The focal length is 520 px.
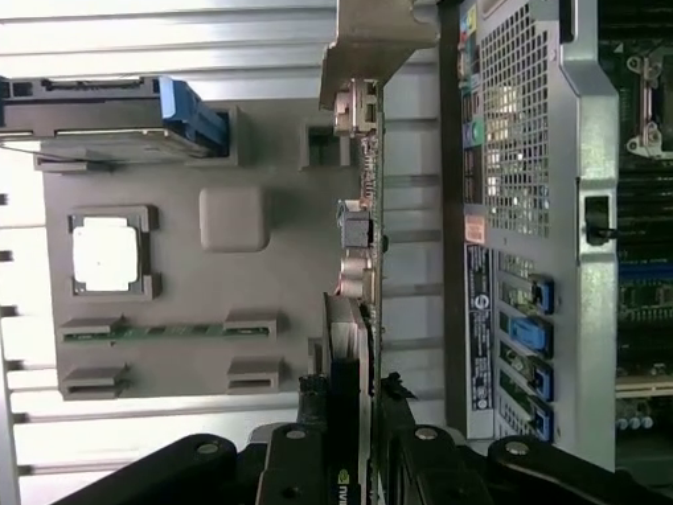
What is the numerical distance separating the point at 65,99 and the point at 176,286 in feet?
0.598

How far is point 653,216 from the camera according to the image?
363 mm

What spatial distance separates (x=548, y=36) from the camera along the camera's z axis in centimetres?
22.5

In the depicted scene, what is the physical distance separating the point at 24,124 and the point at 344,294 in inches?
5.96

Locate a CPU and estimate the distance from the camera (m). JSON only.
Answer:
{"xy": [107, 251], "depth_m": 0.346}

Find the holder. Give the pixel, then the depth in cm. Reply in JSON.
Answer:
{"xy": [282, 243], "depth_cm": 36.9}

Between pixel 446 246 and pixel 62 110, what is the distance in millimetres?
251

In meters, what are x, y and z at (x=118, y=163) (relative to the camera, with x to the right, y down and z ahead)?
(-0.150, -0.061, 0.353)

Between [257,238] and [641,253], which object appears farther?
[641,253]

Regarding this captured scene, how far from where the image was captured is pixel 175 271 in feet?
1.200

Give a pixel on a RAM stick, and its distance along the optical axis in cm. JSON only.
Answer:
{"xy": [164, 331], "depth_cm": 35.6}

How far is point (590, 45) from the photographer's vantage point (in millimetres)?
216

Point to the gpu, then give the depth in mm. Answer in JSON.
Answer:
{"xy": [356, 257], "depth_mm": 155}

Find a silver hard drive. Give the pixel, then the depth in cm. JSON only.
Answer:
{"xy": [79, 120], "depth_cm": 20.6}

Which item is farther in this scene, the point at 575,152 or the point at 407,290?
the point at 407,290

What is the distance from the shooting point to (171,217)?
0.361 metres

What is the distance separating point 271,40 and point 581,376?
0.285m

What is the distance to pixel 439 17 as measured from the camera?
0.346 m

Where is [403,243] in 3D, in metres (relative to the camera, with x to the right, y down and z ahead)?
(0.049, -0.006, 0.380)

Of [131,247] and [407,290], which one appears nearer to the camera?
[131,247]

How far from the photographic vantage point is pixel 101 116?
0.206 metres

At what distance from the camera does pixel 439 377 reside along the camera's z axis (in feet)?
1.280
